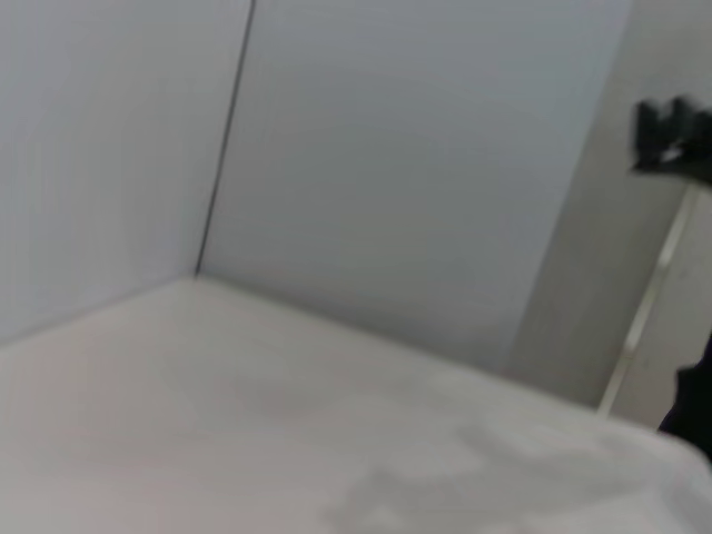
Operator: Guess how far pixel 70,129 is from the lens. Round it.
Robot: Looks like 51 cm.
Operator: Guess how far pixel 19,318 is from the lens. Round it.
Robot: Looks like 53 cm.
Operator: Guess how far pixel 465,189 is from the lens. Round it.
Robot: Looks like 77 cm.
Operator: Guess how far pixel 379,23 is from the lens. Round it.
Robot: Looks like 74 cm.
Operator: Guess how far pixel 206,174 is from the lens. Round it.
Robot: Looks like 77 cm.
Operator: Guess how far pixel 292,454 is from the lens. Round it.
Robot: Looks like 48 cm.
